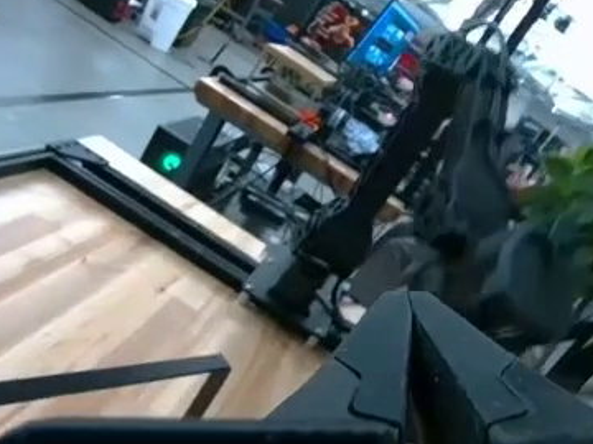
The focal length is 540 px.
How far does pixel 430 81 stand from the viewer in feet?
1.919

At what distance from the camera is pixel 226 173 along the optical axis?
8.156 ft

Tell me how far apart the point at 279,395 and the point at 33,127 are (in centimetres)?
258.4

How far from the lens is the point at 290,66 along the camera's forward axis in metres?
2.119

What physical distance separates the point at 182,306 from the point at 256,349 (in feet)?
0.328

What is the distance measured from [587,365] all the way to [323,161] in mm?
1172

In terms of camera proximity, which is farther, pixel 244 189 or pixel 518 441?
pixel 244 189

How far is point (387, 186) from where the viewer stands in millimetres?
636

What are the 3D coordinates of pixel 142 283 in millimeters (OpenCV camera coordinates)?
(-175, 71, 642)

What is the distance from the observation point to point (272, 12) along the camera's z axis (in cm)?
490.1

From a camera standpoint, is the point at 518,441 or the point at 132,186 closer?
the point at 518,441

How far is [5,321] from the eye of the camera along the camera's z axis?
0.494m

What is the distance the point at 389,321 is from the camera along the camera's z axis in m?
0.087

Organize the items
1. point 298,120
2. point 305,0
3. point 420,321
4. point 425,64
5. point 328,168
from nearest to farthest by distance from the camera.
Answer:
point 420,321
point 425,64
point 328,168
point 298,120
point 305,0

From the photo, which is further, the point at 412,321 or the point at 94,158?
the point at 94,158

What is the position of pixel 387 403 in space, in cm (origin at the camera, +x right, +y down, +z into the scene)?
(1.1, 2.1, 6.1)

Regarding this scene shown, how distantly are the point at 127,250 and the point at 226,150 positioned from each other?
164.0 cm

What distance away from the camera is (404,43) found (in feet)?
9.945

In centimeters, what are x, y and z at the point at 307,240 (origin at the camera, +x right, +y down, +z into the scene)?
(1.6, 2.5, 70.0)

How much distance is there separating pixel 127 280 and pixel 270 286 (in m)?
0.185

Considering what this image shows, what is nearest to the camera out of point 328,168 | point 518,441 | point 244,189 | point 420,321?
point 518,441

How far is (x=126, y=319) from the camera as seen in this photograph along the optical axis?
0.574 meters

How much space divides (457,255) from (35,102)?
305.5cm
